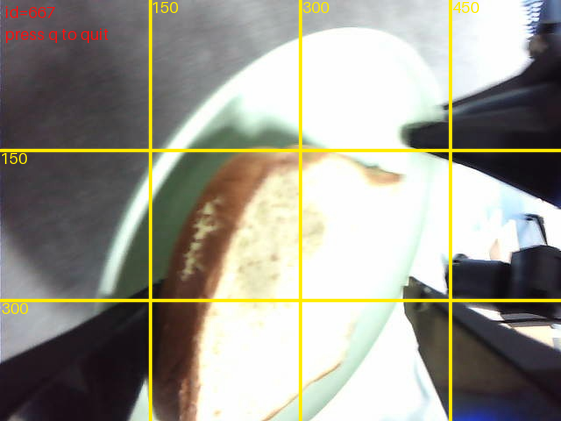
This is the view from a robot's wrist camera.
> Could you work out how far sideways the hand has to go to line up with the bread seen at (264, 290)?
0.7 cm left.
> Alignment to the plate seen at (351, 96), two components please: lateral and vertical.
2.8 cm right / 5.7 cm up.
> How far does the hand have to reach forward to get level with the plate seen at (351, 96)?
6.8 cm.
